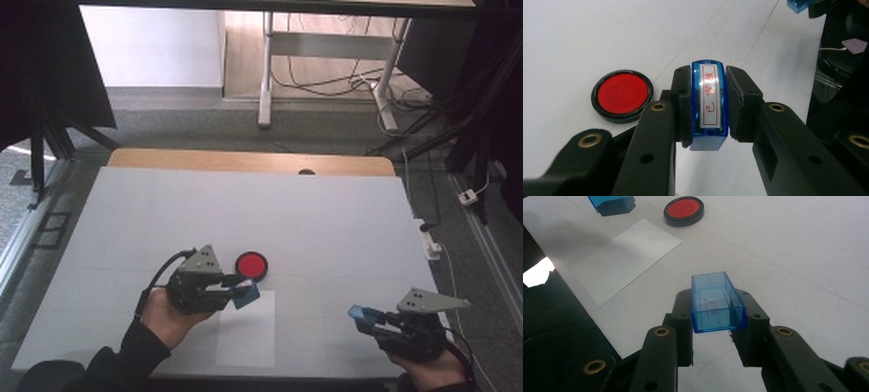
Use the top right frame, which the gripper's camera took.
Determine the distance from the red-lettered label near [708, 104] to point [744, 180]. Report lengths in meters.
0.127
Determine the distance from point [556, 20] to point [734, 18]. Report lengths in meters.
0.298
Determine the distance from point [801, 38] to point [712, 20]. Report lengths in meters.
0.170
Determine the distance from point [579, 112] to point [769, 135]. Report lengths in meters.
0.203
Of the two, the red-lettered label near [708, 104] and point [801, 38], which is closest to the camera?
red-lettered label near [708, 104]
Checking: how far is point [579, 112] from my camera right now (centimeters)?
19.7
